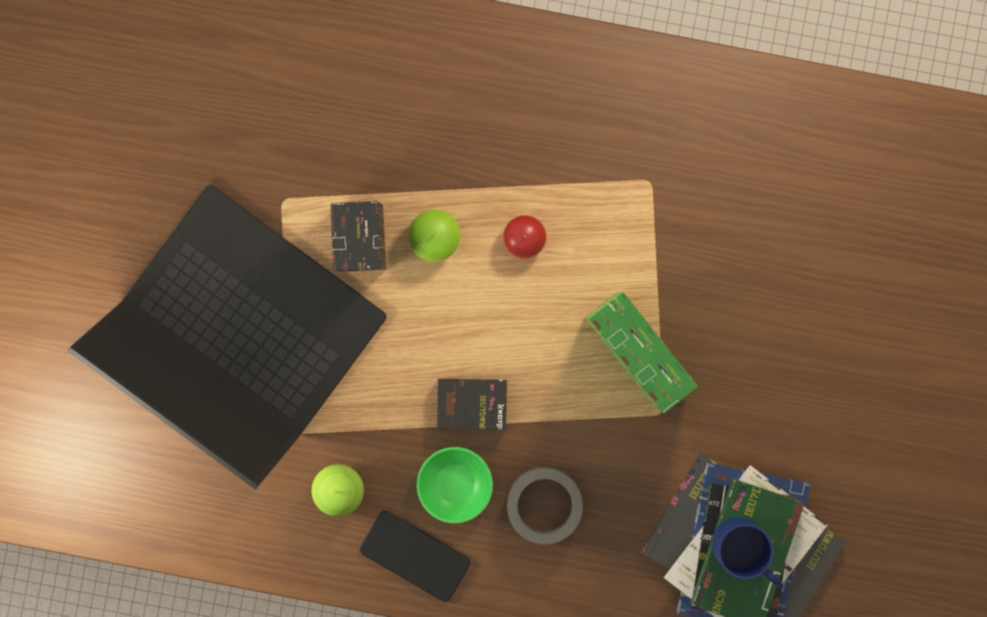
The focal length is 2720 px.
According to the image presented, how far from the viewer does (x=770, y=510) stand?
3.69 meters

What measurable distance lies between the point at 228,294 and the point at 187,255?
78 millimetres

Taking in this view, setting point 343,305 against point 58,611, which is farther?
point 58,611

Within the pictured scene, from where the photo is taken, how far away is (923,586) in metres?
3.79

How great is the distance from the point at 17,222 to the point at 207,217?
0.27m

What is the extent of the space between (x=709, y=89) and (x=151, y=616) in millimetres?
1389

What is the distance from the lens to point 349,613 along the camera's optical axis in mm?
4498

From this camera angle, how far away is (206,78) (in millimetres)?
3785

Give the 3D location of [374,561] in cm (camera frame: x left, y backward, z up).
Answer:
(16.6, -378.1, -35.1)

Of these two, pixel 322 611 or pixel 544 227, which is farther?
pixel 322 611

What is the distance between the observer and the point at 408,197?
12.417 ft

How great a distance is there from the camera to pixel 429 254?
12.232 feet

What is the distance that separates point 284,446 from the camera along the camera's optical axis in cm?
372.2

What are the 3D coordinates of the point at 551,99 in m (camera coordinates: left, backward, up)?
(-0.081, -3.784, 0.292)

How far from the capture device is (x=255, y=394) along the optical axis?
12.384 feet

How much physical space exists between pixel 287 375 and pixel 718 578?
657 millimetres
